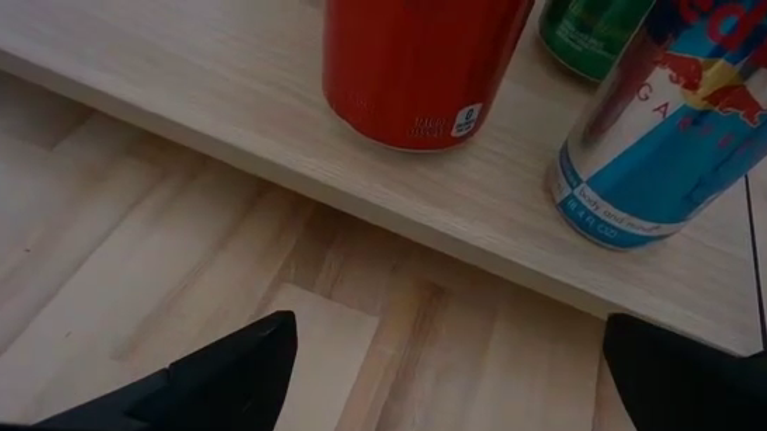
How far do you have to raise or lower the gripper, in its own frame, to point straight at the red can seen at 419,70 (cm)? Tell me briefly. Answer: It's 6.1cm up in the gripper's frame.
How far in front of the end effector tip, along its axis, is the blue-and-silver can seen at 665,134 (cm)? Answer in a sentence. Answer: The fingertips would draw level with the blue-and-silver can seen at 665,134 after a forward move of 3.4cm.
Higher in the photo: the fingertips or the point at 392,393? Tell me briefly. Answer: In the photo, the fingertips appear higher than the point at 392,393.
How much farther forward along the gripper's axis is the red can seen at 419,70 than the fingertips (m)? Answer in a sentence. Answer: The forward offset of the red can seen at 419,70 from the gripper's fingertips along the gripper's axis is 0.049m.
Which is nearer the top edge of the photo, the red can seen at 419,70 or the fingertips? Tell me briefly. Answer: The red can seen at 419,70 is closer to the top edge than the fingertips.
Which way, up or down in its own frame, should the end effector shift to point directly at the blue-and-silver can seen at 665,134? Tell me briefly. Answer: It's up.
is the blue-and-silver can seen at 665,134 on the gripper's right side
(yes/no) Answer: Yes.
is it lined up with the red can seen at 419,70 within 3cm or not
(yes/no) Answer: No.
